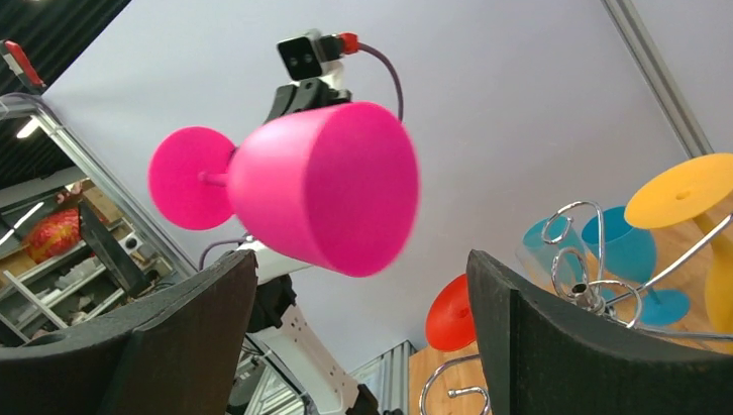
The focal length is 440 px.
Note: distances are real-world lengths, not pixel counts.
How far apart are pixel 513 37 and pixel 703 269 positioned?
49.6 centimetres

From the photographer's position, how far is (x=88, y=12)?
9.547ft

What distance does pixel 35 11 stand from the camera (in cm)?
256.3

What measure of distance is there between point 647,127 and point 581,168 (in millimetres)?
142

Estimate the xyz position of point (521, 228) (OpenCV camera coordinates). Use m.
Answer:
(0.329, 0.045, 0.911)

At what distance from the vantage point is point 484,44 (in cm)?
80.0

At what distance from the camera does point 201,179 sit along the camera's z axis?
0.31 m

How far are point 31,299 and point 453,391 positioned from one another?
429.2 cm

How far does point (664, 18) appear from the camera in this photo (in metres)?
0.68

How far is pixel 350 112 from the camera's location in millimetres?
198

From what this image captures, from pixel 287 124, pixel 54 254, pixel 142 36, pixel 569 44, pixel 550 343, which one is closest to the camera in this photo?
pixel 550 343

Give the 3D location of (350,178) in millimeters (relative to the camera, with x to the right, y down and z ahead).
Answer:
(-7, -13, 199)

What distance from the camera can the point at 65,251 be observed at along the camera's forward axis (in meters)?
4.17

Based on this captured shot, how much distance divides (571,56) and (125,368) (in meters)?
0.89

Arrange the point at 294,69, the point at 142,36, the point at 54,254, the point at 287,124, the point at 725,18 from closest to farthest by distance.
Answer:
1. the point at 287,124
2. the point at 294,69
3. the point at 725,18
4. the point at 142,36
5. the point at 54,254

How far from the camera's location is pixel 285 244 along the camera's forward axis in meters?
0.21

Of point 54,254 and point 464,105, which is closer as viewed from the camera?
point 464,105

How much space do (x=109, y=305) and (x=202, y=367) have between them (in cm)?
489.4

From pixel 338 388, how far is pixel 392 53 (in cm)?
60.0

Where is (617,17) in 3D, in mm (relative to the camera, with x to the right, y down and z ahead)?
(449, -339, 753)

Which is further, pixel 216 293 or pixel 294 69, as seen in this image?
pixel 294 69

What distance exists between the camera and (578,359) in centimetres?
6.7

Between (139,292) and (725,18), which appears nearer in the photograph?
(725,18)
